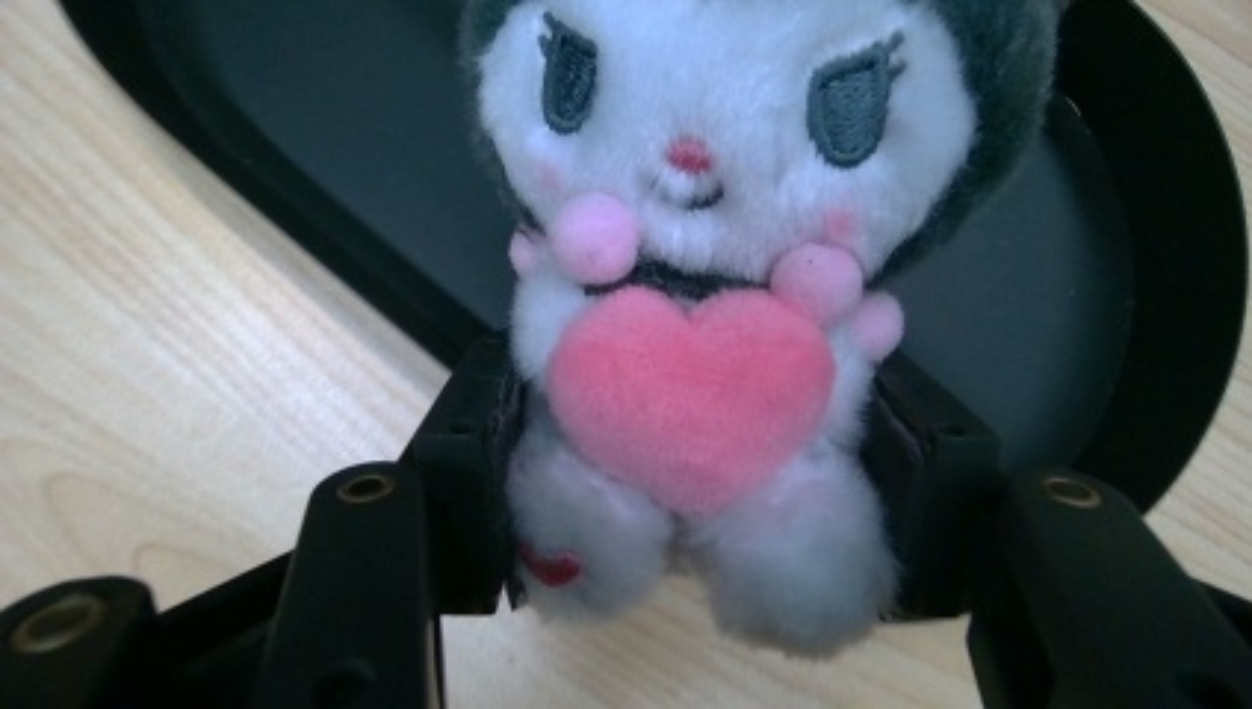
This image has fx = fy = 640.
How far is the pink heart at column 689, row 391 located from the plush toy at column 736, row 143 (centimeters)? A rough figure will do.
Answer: 2 centimeters
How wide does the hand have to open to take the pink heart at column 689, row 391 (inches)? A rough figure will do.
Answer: 1 inch
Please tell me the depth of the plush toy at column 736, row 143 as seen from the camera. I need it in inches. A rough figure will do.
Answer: 2 inches
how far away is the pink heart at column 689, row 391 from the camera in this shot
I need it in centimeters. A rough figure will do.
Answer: 6 centimeters
